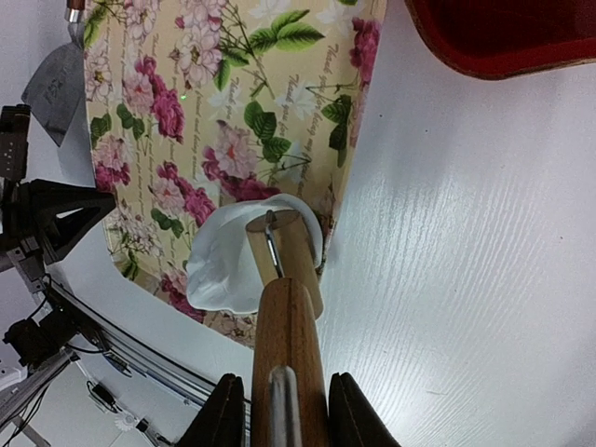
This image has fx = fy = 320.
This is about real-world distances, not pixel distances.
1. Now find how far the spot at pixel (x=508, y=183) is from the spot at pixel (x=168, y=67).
0.214 metres
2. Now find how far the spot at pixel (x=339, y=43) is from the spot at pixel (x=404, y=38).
0.032 metres
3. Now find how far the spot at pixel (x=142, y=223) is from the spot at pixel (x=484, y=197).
0.263 metres
